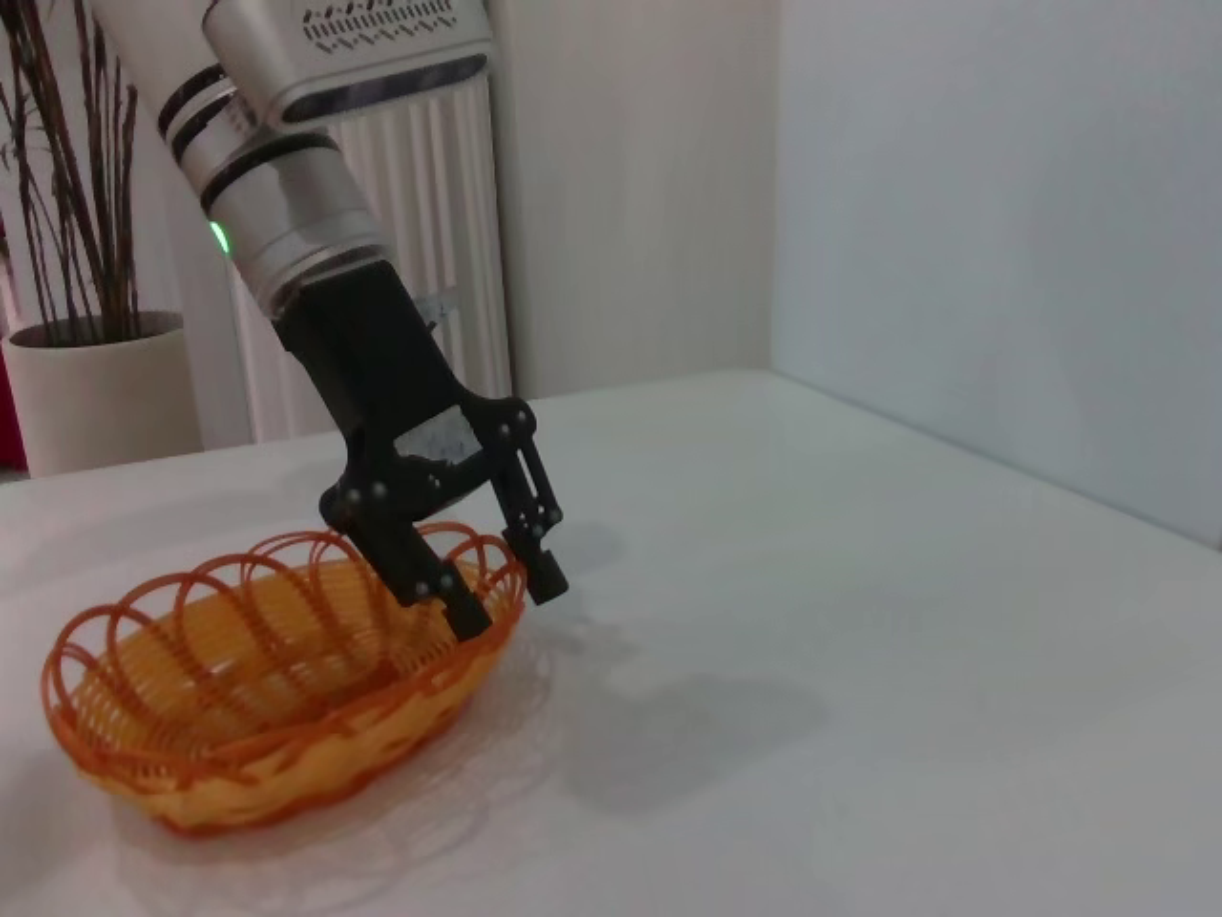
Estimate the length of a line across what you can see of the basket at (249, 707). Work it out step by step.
True size ≈ 15.0 cm
Edges: (67, 752), (524, 594)
Size in the image = √((524 - 67)² + (752 - 594)²) = 484 px
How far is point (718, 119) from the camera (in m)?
1.057
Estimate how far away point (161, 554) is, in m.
0.575
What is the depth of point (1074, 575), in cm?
50.8
